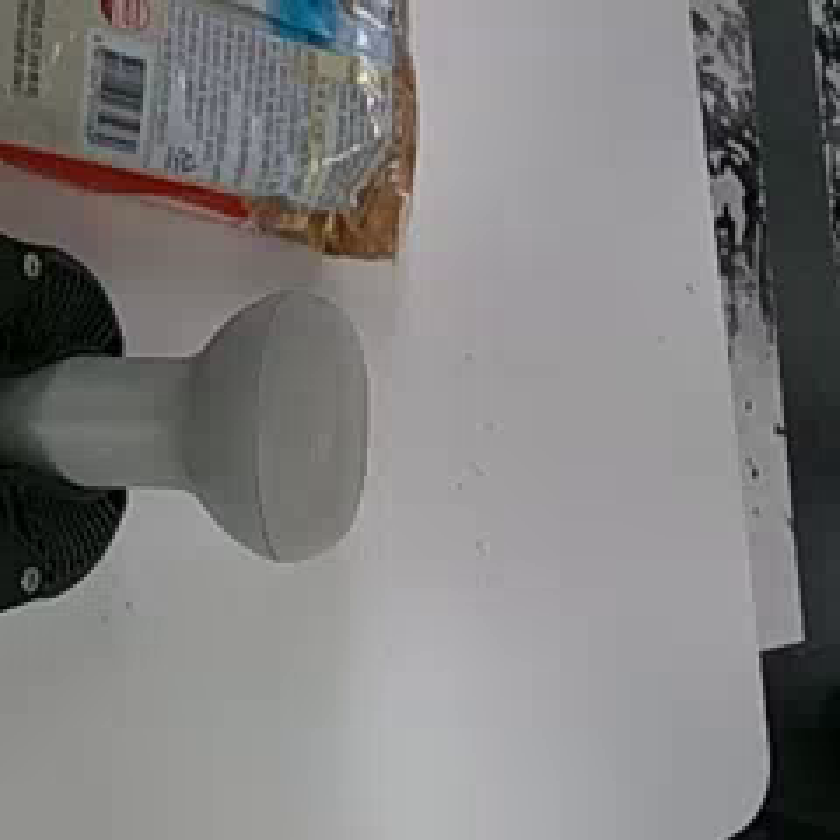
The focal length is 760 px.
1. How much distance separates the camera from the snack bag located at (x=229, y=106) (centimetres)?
About 26.0 cm.
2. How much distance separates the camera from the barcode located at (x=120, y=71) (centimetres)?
About 24.2 cm.
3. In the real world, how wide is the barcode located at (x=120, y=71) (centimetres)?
About 1.7 cm.
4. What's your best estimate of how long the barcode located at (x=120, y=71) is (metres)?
About 0.030 m.
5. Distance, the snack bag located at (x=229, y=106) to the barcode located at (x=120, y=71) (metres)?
About 0.037 m.
